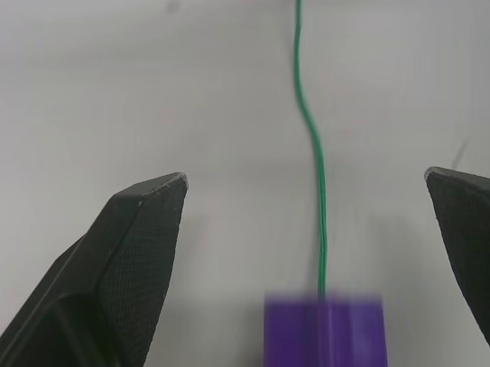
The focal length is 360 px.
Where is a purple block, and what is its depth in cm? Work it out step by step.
Pixel: (308, 333)
Edges: (264, 332), (383, 332)
Apparent span = 383 - 264 = 119 px
Actual span ~ 3.0 cm
Distance from the camera = focal length * actual span / apparent span = 360 * 3.0 / 119 = 9.1 cm
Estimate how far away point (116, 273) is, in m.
0.060
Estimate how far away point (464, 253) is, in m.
0.080
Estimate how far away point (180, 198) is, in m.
0.099
